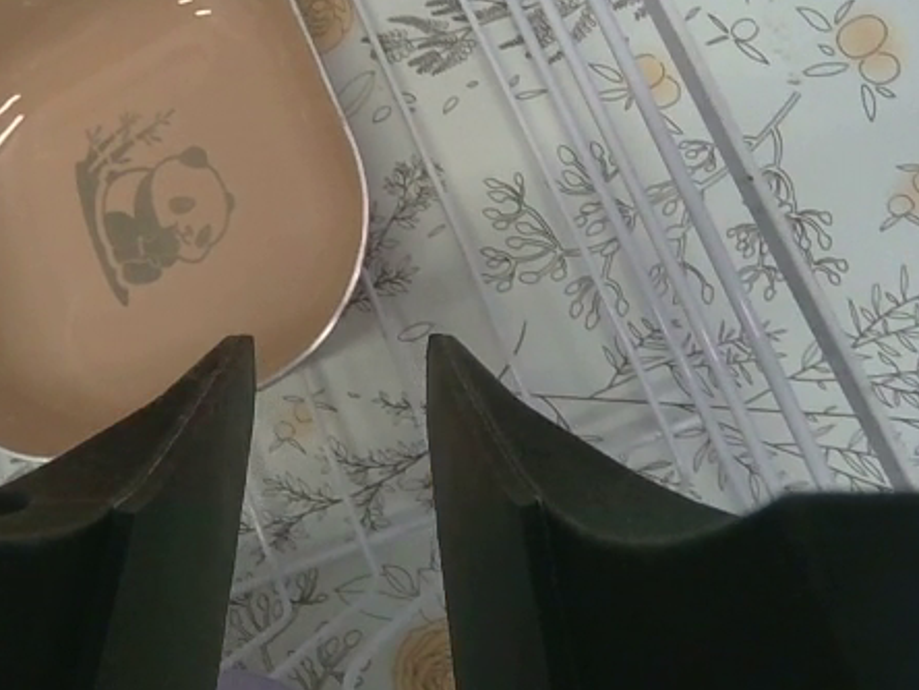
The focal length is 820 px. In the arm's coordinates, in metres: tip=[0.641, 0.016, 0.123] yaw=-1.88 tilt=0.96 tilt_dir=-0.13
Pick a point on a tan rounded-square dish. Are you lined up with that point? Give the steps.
Tan rounded-square dish: at (123, 181)
Going straight down, the gripper lands at: (425, 337)
Error right in the image: about -0.095 m
Error up in the image: about 0.048 m
Image right, in the arm's axes = (cos(yaw), sin(yaw)) = (cos(-1.88), sin(-1.88)) = (-0.304, -0.953)
Image up, in the arm's axes = (-sin(yaw), cos(yaw)) = (0.953, -0.304)
Move = error right * image right + error up * image up = -0.095 * (-0.304, -0.953) + 0.048 * (0.953, -0.304) = (0.075, 0.076) m
Goal = tip + move = (0.641, 0.016) + (0.075, 0.076) = (0.716, 0.092) m
Distance to move = sqrt(0.075^2 + 0.076^2) = 0.107 m
Lined up (within 0.02 m)? 0.107 >= 0.02, so no
